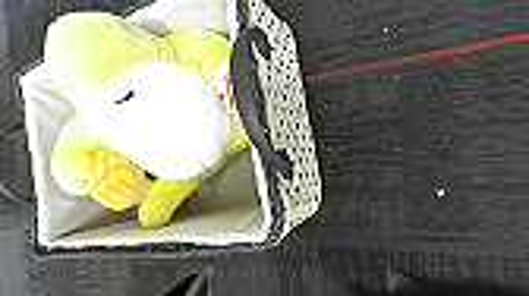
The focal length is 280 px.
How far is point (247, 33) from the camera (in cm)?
23.7
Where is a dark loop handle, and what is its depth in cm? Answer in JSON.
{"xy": [247, 83], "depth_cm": 20.9}
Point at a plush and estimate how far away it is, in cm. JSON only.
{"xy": [152, 127], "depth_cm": 30.1}
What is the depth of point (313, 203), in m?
0.359
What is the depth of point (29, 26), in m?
0.662
